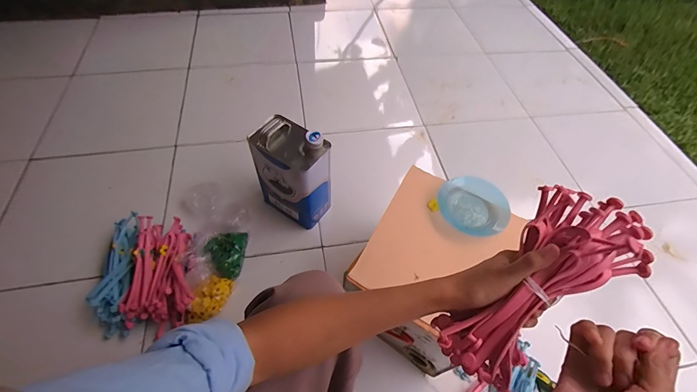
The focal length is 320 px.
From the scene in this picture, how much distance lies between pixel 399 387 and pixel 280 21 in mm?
1318

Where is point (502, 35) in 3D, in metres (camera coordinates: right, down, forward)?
(0.757, -0.788, 1.586)

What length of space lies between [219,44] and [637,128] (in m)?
1.54

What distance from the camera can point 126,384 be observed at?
0.678ft

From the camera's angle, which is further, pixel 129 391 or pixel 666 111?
pixel 666 111

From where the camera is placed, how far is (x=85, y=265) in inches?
35.87

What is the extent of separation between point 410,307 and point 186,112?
1008mm

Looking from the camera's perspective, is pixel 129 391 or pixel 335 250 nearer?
pixel 129 391

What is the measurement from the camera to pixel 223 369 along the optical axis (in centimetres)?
25.7

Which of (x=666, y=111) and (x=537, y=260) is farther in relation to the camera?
(x=666, y=111)

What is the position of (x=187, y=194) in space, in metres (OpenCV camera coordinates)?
(-0.399, -0.003, 0.802)

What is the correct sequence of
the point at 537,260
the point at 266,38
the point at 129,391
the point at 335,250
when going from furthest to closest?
the point at 266,38
the point at 335,250
the point at 537,260
the point at 129,391

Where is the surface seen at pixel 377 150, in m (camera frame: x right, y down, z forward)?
(0.094, -0.151, 1.063)

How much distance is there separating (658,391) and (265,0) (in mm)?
1644

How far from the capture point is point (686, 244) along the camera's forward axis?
2.860 ft

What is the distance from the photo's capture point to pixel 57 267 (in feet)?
2.90

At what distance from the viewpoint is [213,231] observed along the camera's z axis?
0.76 metres

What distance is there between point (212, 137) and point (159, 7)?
0.61 m

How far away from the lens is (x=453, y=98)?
1109 mm

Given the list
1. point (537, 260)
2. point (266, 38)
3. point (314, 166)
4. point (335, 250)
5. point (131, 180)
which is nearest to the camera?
point (537, 260)

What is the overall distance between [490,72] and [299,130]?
2.715 ft

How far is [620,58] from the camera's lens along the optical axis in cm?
168.3

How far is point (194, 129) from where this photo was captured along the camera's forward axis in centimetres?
107.5
